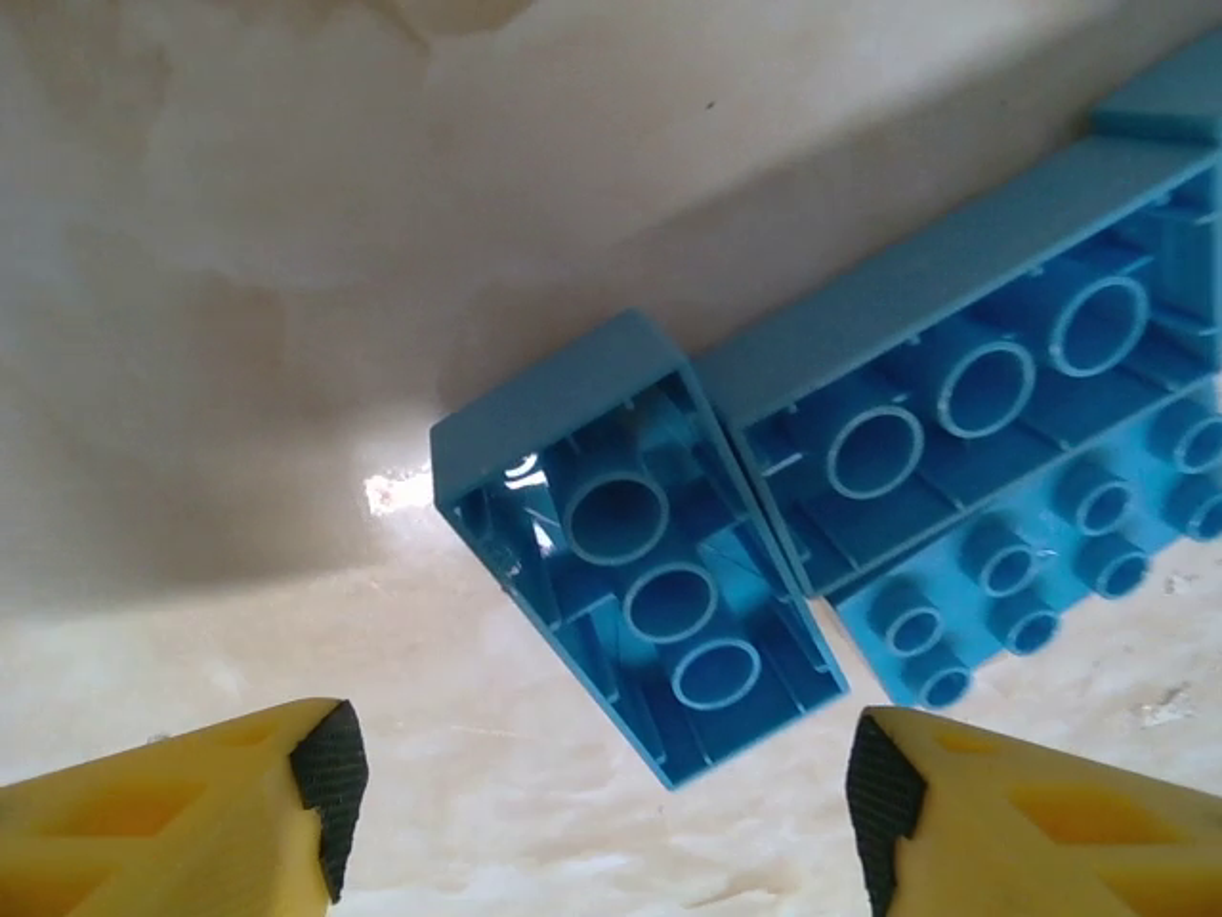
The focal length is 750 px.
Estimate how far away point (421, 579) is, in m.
0.114
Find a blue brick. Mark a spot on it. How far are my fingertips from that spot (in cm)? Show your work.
Where the fingertips would meet: at (604, 739), depth ≈ 9.4 cm
Blue brick: at (587, 478), depth ≈ 8.7 cm
Ahead = object depth − fingertip depth = 8.7 − 9.4 = -0.7 cm
Right of the fingertips ≈ -0.2 cm
Down from the fingertips ≈ -3.3 cm
Total distance = √(ahead² + right² + down²) = √((-0.7)² + (-0.2)² + (-3.3)²) = 3.4 cm
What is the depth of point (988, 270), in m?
0.088
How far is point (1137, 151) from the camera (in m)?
0.091
